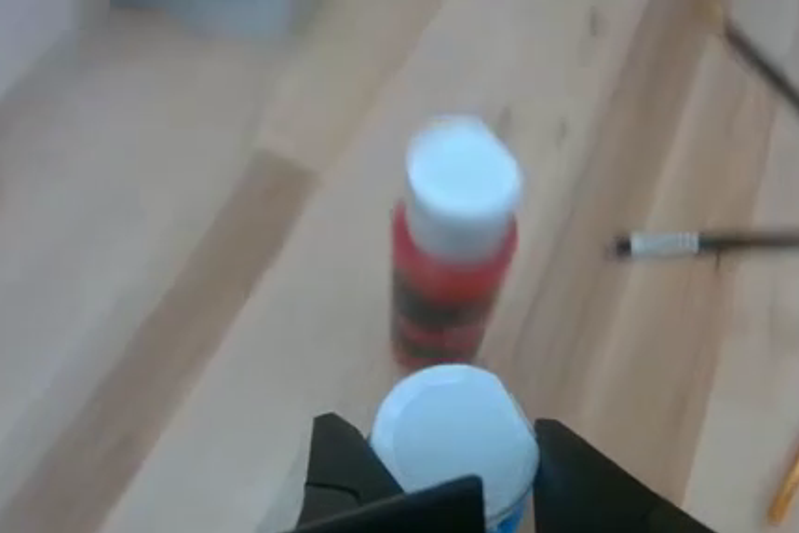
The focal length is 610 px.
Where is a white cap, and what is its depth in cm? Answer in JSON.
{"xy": [464, 168], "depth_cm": 13.8}
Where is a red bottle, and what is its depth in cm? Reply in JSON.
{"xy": [455, 211], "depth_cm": 13.3}
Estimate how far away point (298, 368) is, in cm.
21.5
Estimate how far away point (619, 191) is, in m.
0.266
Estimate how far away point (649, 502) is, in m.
0.070
